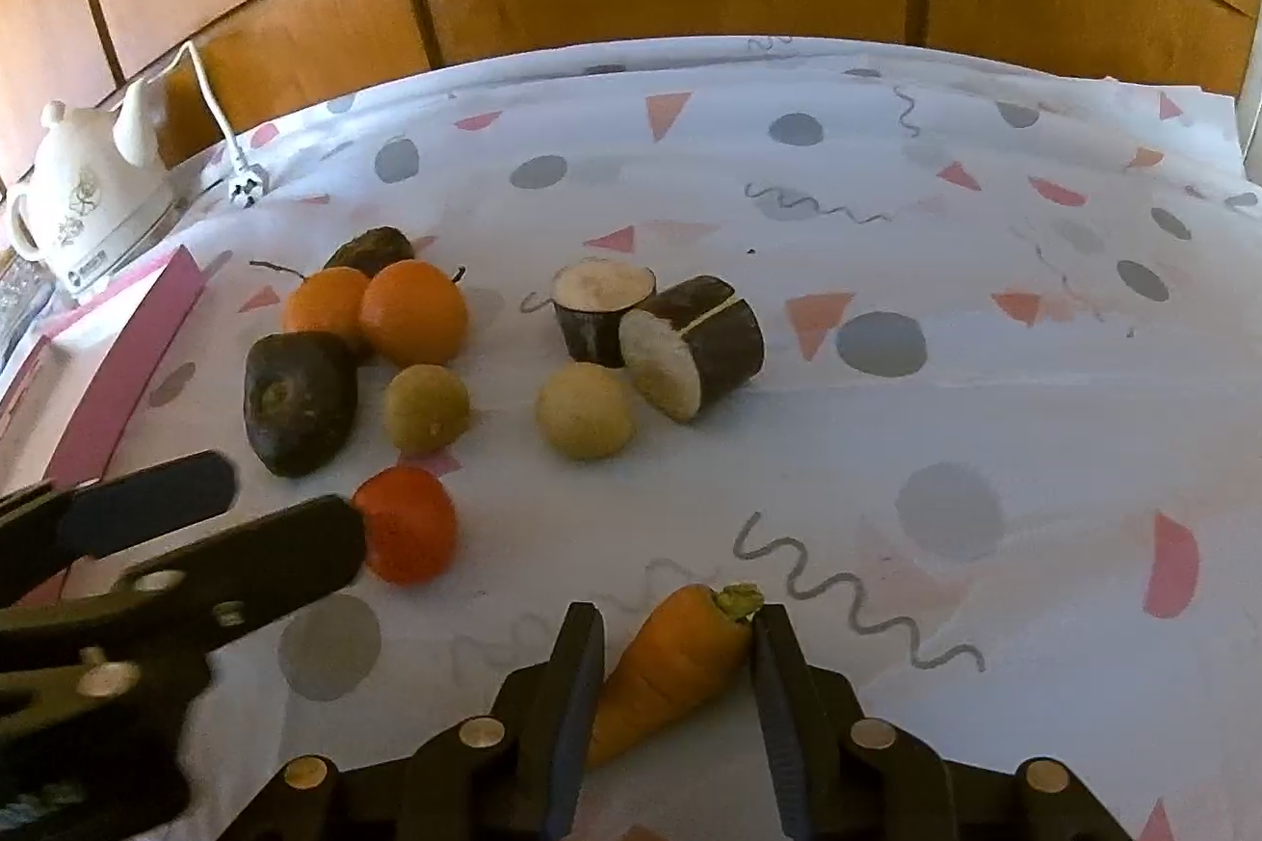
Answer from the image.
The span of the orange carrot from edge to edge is 2.0 cm.
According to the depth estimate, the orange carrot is 11.0 cm from the camera.
